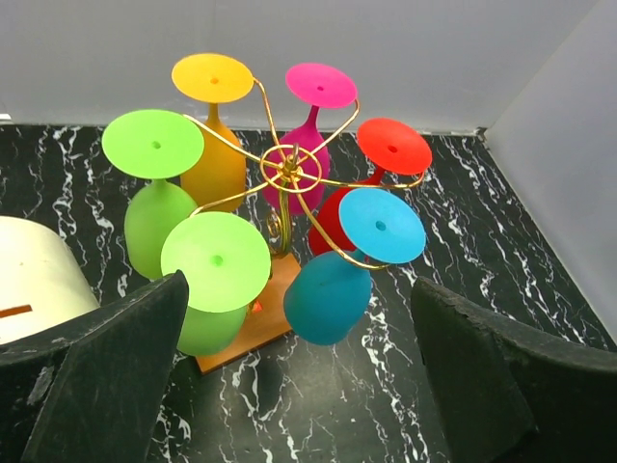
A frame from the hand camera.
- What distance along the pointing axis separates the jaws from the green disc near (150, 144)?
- 161 millimetres
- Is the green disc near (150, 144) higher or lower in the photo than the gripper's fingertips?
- higher
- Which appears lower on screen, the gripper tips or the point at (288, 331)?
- the point at (288, 331)
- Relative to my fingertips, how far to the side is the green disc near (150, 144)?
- left 118 millimetres
